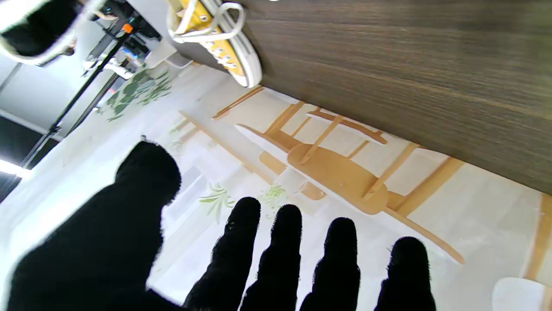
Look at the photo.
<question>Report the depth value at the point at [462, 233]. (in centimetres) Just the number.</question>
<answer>22.5</answer>
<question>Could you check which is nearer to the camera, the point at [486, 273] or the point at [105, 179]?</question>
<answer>point at [486, 273]</answer>
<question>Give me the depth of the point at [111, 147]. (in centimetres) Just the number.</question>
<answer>64.3</answer>
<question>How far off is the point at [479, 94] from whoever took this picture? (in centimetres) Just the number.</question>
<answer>18.9</answer>
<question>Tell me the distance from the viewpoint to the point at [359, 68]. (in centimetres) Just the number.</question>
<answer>27.2</answer>
